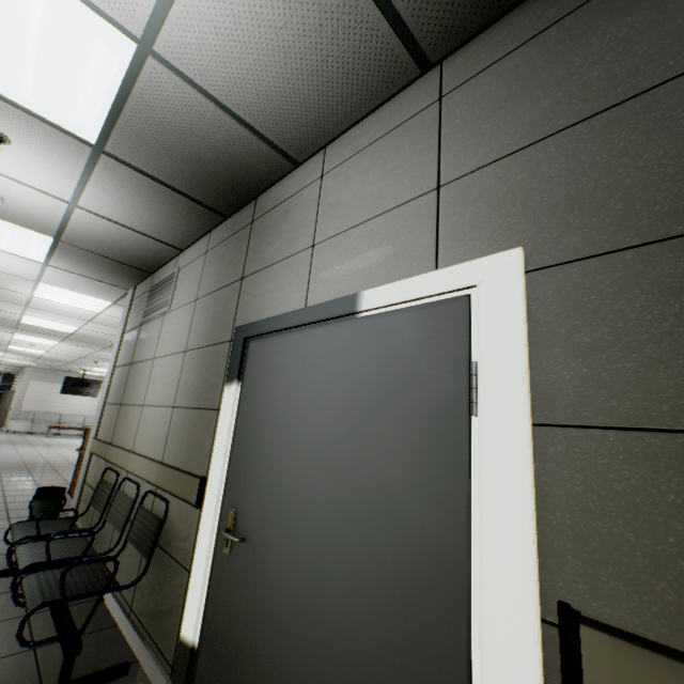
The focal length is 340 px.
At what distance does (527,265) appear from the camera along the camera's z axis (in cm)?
112

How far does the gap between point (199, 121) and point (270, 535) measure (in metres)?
2.37

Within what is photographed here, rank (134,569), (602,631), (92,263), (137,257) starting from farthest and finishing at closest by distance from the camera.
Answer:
1. (92,263)
2. (137,257)
3. (134,569)
4. (602,631)

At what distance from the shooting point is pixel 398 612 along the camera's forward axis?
1123mm

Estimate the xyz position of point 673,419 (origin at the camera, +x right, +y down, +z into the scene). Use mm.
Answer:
(776, 181, 800)

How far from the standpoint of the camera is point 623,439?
0.85 metres

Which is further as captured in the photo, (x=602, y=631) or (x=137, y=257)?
(x=137, y=257)

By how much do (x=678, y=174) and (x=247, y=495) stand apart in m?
2.12

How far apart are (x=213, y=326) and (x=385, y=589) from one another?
7.19 ft

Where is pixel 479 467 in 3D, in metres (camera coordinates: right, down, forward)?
(0.42, 0.39, 1.05)

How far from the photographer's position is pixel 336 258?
72.6 inches

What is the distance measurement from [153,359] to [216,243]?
1.45 meters

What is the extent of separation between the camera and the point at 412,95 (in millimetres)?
1737

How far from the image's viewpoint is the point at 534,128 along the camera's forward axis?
1.22 meters

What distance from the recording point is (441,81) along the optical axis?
161 centimetres

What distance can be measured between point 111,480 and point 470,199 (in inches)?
165

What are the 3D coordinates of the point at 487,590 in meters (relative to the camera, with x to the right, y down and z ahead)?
(0.41, 0.69, 0.95)

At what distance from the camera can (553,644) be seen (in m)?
0.85

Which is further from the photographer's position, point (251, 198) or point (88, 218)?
point (88, 218)

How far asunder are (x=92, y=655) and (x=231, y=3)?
12.3 ft

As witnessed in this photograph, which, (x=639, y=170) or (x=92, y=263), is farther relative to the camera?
(x=92, y=263)

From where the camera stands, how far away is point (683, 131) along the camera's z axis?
3.02ft

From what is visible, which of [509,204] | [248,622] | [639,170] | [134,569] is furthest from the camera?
[134,569]
